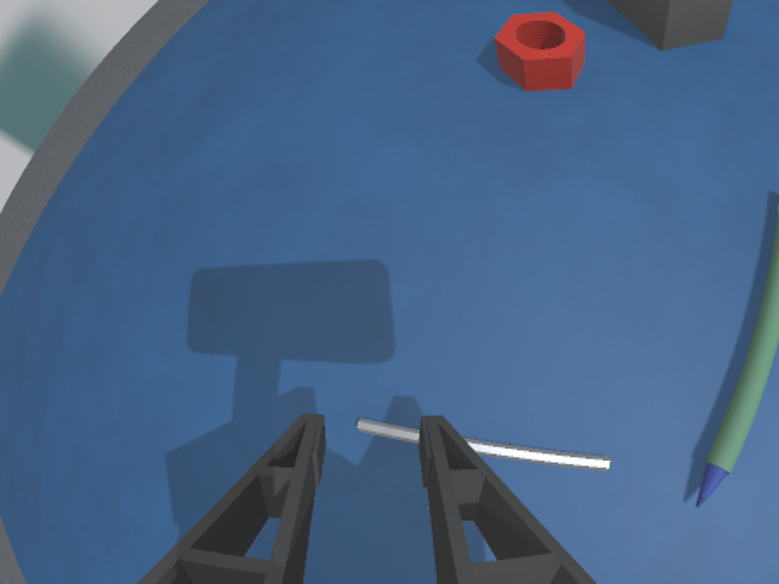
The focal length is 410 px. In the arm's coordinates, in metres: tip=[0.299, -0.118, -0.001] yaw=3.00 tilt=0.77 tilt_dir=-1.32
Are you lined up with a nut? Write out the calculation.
Nut: at (541, 64)
Where the gripper would land, going straight down: (397, 431)
Offset right in the picture ≈ 0.060 m
Offset up in the picture ≈ 0.123 m
Picture right, in the arm's axes = (cos(yaw), sin(yaw)) = (cos(3.00), sin(3.00)) = (-0.990, 0.141)
Picture up, in the arm's axes = (-sin(yaw), cos(yaw)) = (-0.141, -0.990)
Move = offset right × picture right + offset up × picture up = 0.060 × (-0.990, 0.141) + 0.123 × (-0.141, -0.990) = (-0.077, -0.113) m
New position = tip + move = (0.299, -0.118) + (-0.077, -0.113) = (0.222, -0.231) m
Distance to move = √((-0.077)² + (-0.113)²) = 0.137 m
Lined up (within 0.02 m)? 0.137 ≥ 0.02, so no
